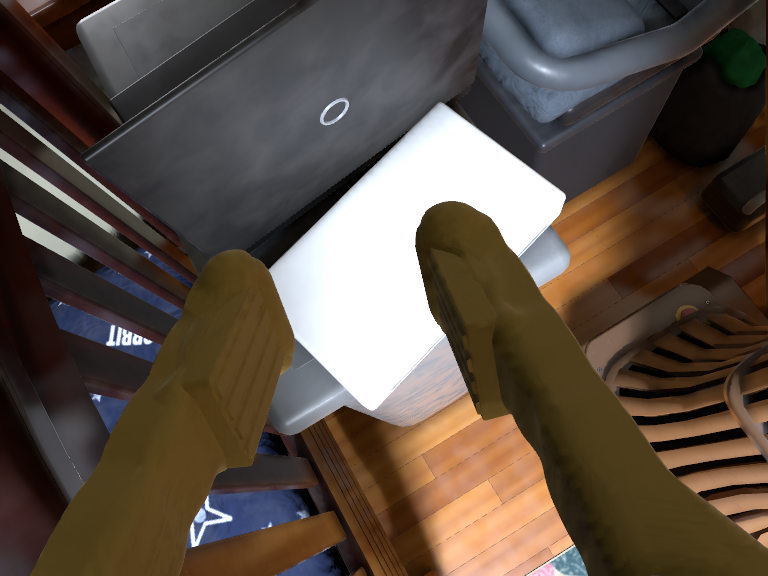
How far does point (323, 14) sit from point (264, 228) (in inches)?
9.21

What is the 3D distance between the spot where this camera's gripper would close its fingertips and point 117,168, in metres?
0.269

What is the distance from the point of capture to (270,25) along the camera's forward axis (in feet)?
1.113

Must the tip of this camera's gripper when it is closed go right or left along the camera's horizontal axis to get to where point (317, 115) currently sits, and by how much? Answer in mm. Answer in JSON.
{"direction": "left", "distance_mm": 42}

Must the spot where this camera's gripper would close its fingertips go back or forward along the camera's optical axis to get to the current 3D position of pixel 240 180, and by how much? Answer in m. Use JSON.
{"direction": "forward", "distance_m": 0.317}

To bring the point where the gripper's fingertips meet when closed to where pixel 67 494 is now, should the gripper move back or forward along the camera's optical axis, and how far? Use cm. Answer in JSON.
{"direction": "forward", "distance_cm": 15.1}

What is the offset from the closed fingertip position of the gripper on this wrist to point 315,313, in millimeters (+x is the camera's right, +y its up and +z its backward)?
(-51, -22, -381)

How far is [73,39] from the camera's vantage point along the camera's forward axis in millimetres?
900

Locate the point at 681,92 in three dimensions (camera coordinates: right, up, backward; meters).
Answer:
(0.647, 0.425, -1.318)

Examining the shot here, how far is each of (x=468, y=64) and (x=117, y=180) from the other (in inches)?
12.87

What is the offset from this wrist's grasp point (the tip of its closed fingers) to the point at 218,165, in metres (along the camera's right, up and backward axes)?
(-0.107, 0.084, -0.281)

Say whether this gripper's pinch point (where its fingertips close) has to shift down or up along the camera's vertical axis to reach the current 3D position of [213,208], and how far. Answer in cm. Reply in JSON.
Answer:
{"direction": "up", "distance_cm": 6.0}

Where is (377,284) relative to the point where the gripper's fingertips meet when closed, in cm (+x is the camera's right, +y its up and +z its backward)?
(0.2, 0.3, -38.1)

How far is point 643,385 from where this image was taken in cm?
105.6

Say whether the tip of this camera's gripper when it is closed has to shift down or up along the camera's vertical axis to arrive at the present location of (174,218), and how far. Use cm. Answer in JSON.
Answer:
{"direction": "up", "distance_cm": 5.0}

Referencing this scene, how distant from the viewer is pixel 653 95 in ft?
3.825

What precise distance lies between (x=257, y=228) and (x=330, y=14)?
0.227 metres

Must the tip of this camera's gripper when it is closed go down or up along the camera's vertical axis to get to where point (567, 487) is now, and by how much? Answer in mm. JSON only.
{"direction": "down", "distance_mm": 25}

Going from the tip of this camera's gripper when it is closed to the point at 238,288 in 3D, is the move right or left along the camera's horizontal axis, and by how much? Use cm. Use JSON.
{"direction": "left", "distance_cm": 2.2}

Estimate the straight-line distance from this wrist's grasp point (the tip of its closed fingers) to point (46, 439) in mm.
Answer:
236
